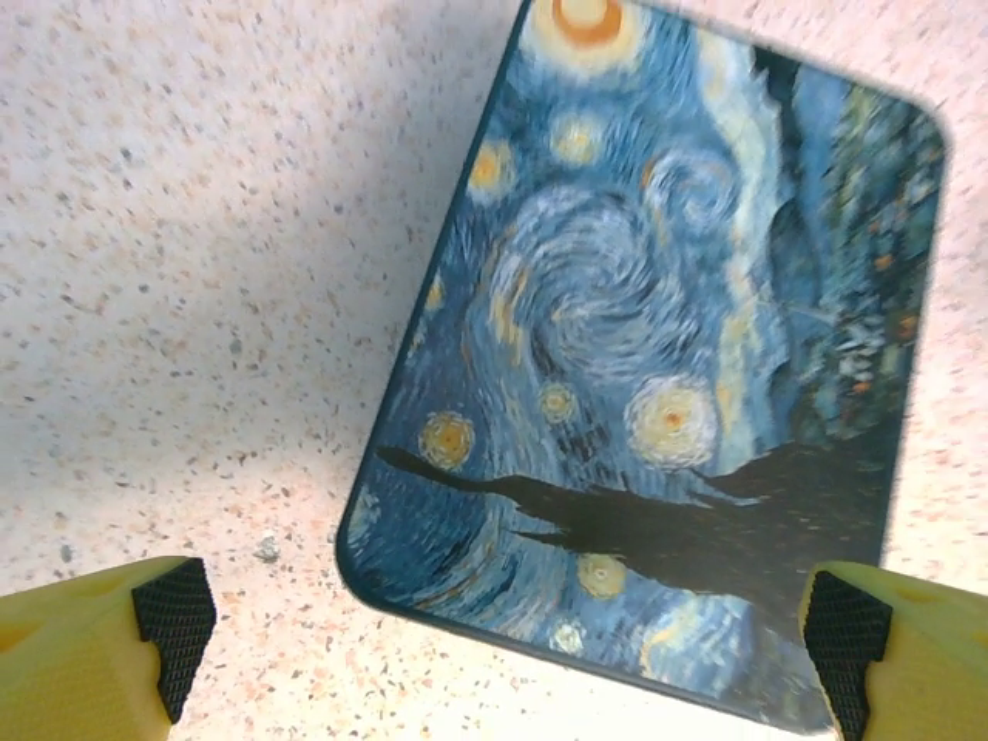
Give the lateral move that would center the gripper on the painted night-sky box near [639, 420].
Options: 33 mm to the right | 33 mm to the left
33 mm to the right
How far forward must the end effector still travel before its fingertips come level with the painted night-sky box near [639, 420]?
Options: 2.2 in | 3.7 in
2.2 in
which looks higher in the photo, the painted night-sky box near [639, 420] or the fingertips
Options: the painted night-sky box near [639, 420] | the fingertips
the painted night-sky box near [639, 420]
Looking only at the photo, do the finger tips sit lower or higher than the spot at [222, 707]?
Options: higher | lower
higher
